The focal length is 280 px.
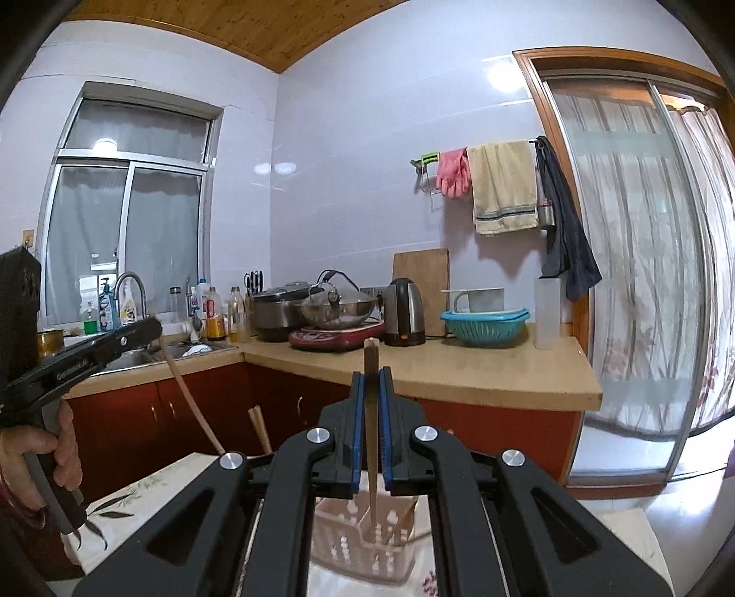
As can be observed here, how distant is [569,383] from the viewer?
447mm

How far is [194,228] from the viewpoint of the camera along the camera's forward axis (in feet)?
4.945

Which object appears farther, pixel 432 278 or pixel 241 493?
pixel 432 278

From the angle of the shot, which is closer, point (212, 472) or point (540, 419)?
point (212, 472)

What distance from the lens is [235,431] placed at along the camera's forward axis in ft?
3.121

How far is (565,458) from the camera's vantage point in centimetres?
42.3

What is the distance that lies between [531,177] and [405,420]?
1055mm

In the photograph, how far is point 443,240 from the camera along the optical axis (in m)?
1.116

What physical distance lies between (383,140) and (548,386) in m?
1.285

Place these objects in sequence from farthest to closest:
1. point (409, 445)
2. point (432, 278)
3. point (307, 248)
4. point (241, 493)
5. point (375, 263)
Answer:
1. point (307, 248)
2. point (375, 263)
3. point (432, 278)
4. point (409, 445)
5. point (241, 493)

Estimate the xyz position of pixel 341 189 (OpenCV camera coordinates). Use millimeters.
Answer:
(-154, -637, 1396)

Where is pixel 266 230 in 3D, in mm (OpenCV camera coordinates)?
(-698, -535, 1753)

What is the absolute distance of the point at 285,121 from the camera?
1647 millimetres

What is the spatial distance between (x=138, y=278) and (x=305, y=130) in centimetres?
133.9

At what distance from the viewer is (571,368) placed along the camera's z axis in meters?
0.519

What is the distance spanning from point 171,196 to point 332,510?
1888 mm

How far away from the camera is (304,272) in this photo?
159.4 cm

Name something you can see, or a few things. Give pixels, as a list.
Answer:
- sink (138, 356)
